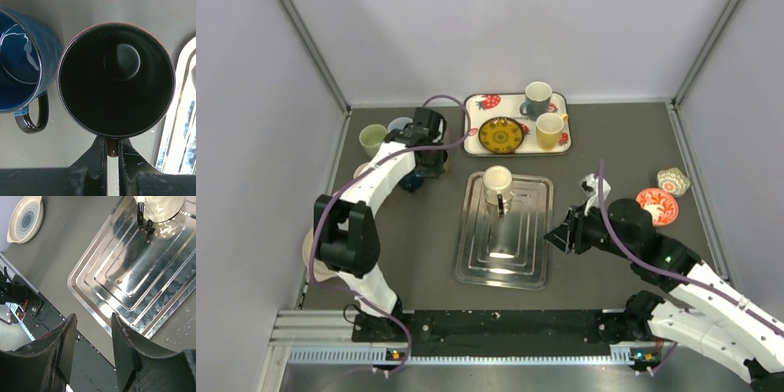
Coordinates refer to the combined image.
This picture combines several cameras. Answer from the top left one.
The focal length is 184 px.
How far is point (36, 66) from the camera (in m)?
0.228
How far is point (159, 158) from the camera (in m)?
0.275
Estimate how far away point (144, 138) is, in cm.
26.8
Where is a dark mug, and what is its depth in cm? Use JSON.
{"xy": [116, 86], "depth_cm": 16.3}
